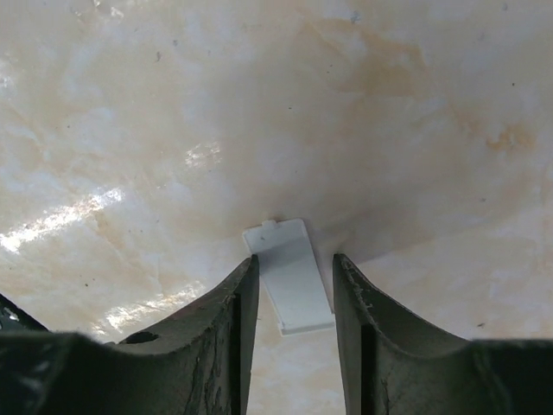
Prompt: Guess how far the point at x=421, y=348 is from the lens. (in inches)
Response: It's roughly 2.4 in from the lens.

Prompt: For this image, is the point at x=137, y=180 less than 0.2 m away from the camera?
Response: yep

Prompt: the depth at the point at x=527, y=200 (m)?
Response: The camera is 0.128 m from the point at x=527, y=200.

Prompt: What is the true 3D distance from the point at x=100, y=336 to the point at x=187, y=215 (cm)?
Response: My estimate is 8.9 cm.

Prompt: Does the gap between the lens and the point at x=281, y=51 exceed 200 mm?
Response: nope

